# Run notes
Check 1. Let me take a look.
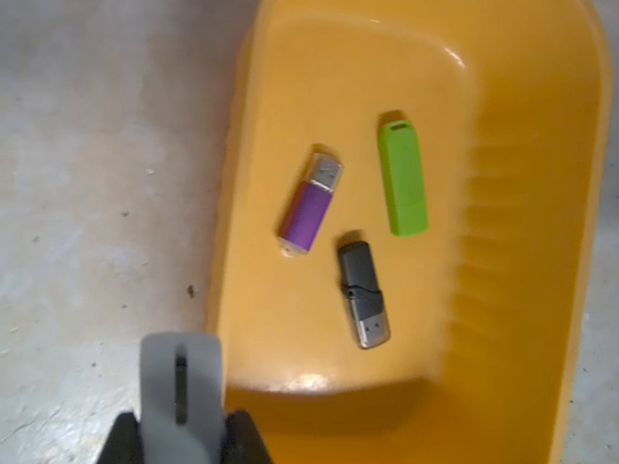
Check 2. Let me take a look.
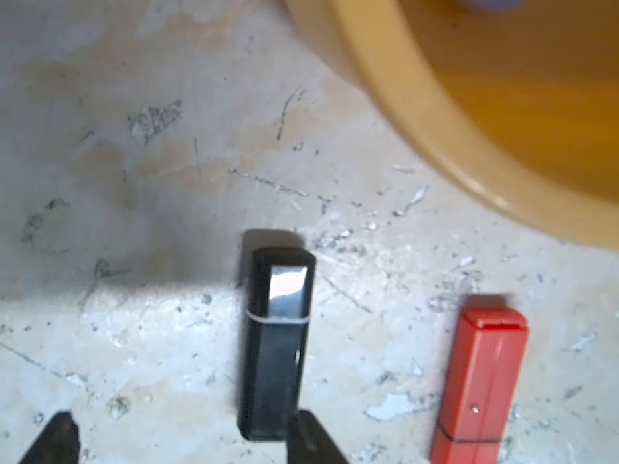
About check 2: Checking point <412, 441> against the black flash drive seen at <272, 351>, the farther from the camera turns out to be point <412, 441>.
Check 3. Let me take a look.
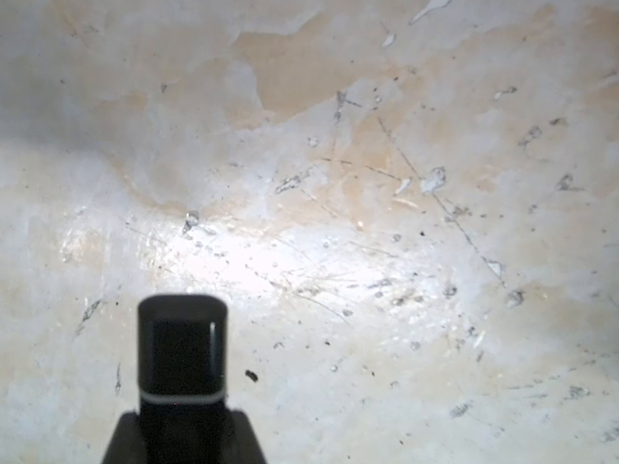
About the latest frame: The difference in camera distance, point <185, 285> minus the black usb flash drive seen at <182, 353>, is 9.2 cm.
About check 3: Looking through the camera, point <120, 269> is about 16.0 cm away.
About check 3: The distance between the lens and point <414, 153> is 16.8 cm.
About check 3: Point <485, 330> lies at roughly 20.2 cm from the camera.
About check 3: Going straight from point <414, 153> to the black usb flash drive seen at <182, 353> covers 11.7 cm.
